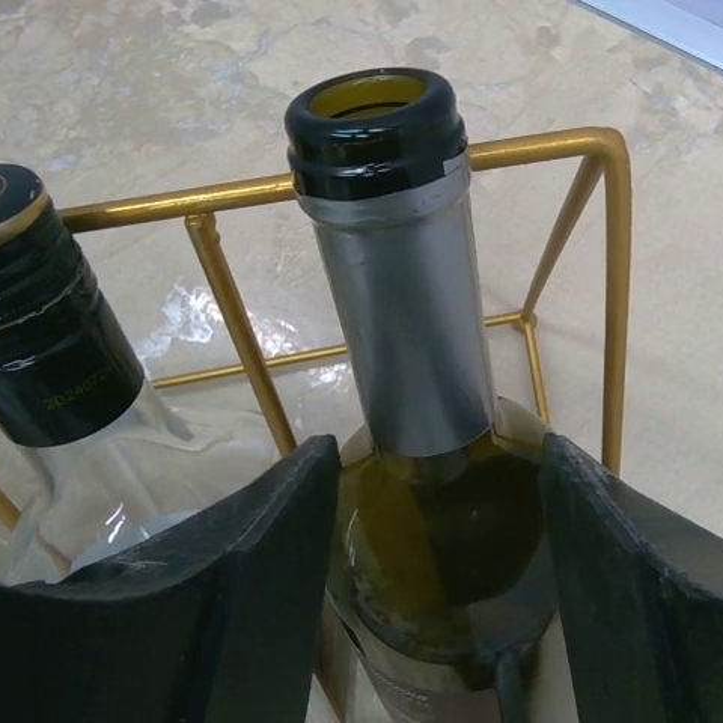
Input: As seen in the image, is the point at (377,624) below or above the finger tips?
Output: below
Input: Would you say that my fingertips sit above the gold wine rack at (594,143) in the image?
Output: no
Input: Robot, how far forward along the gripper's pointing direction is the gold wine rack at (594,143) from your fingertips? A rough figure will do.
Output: about 4 centimetres
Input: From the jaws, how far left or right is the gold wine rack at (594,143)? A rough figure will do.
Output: 3 centimetres to the right
